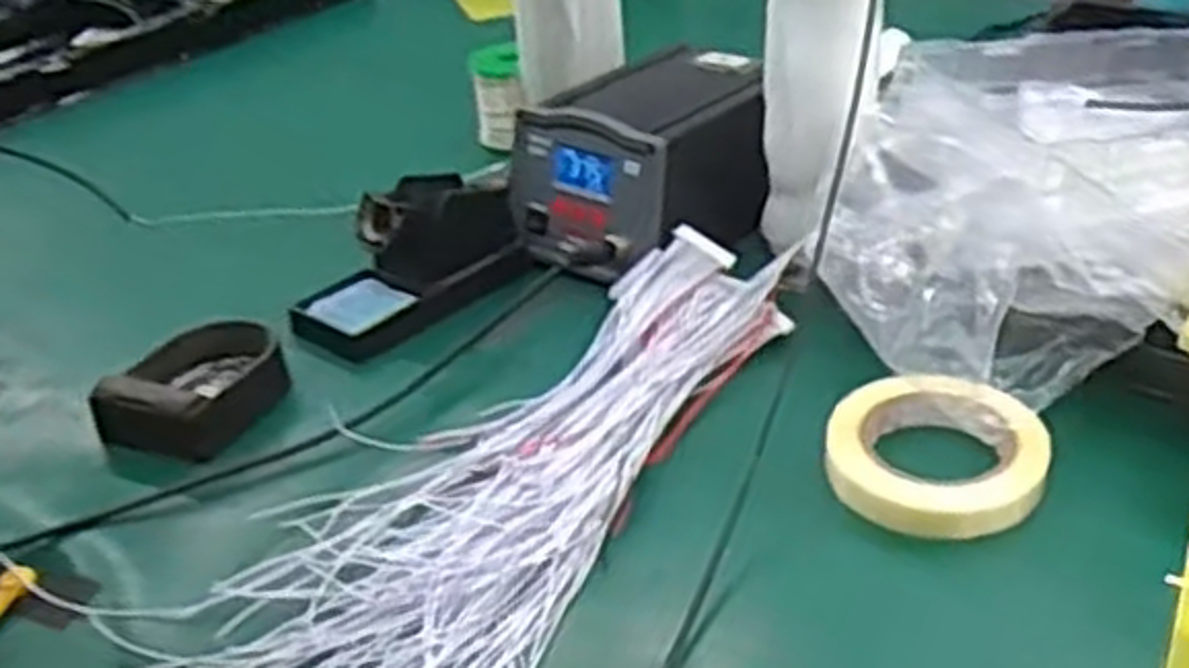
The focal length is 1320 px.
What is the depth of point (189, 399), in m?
0.776
